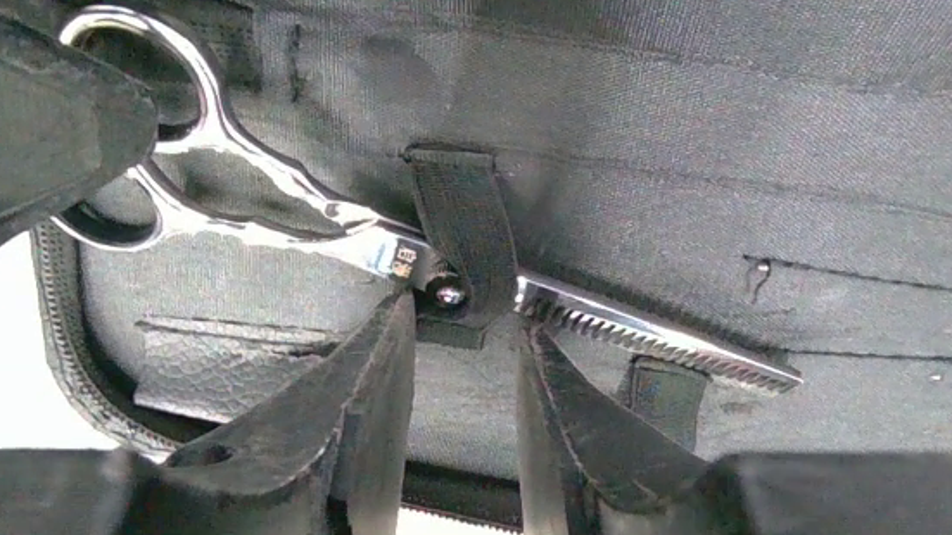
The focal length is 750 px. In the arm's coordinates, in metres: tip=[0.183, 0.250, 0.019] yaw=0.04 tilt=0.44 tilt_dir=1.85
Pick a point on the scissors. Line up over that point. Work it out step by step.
Scissors: at (382, 245)
Spot straight below the gripper: (460, 340)
Error right in the image ≈ -0.015 m
Error up in the image ≈ 0.021 m
Image right, in the arm's axes = (cos(yaw), sin(yaw)) = (cos(0.04), sin(0.04)) = (0.999, 0.040)
Image up, in the arm's axes = (-sin(yaw), cos(yaw)) = (-0.040, 0.999)
Move = error right × image right + error up × image up = -0.015 × (0.999, 0.040) + 0.021 × (-0.040, 0.999) = (-0.016, 0.020) m
New position = tip + move = (0.183, 0.250) + (-0.016, 0.020) = (0.167, 0.270) m
Distance to move = √((-0.016)² + 0.020²) = 0.026 m
Already lined up (within 0.02 m)? 0.026 ≥ 0.02, so no
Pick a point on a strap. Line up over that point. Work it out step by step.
Strap: at (458, 194)
Spot straight below the gripper: (460, 340)
Error right in the image ≈ -0.001 m
Error up in the image ≈ 0.032 m
Image right, in the arm's axes = (cos(yaw), sin(yaw)) = (cos(0.04), sin(0.04)) = (0.999, 0.040)
Image up, in the arm's axes = (-sin(yaw), cos(yaw)) = (-0.040, 0.999)
Move = error right × image right + error up × image up = -0.001 × (0.999, 0.040) + 0.032 × (-0.040, 0.999) = (-0.002, 0.032) m
New position = tip + move = (0.183, 0.250) + (-0.002, 0.032) = (0.181, 0.282) m
Distance to move = √((-0.002)² + 0.032²) = 0.032 m
Already lined up (within 0.02 m)? 0.032 ≥ 0.02, so no
